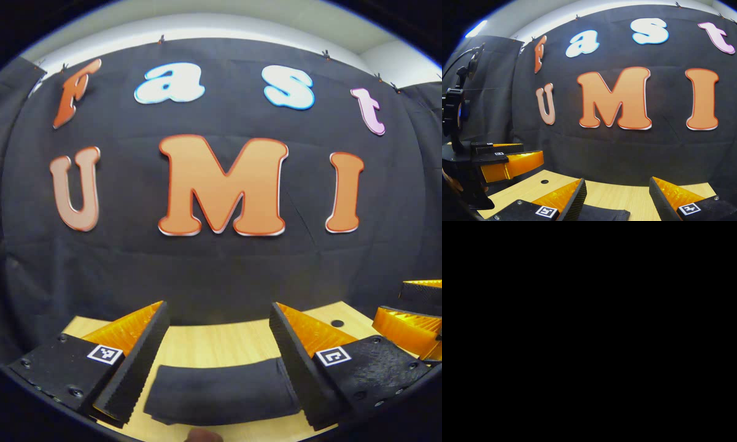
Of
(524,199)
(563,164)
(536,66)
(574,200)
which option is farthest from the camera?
(536,66)

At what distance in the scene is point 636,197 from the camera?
44.2 cm

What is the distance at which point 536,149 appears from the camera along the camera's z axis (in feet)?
3.251

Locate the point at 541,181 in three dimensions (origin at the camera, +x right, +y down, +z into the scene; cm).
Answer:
(-37.3, 53.5, 71.5)

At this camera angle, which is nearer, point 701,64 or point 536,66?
point 701,64

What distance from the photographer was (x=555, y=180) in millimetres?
728

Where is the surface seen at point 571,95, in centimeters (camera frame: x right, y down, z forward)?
(-10.1, -9.8, 70.7)

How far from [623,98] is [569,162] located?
571 millimetres

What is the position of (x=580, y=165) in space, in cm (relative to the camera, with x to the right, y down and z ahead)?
(-6.7, 37.3, 70.9)

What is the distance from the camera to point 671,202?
62mm

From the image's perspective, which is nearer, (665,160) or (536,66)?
(665,160)

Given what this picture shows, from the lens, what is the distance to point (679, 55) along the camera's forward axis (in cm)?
42.1

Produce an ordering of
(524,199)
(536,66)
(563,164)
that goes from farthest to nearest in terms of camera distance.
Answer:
1. (536,66)
2. (563,164)
3. (524,199)

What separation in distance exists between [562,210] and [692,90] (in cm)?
60.6

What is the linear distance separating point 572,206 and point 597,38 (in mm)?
791

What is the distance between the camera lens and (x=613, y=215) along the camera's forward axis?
32.7 cm

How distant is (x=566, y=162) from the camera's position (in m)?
0.778

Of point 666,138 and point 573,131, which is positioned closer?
point 666,138

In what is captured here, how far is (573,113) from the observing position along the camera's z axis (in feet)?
2.308

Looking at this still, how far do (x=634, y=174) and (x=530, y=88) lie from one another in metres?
1.020

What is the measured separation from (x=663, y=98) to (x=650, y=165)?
1.205 ft

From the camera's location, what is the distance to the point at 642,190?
0.495 m

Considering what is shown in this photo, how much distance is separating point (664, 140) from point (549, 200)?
21.01 inches
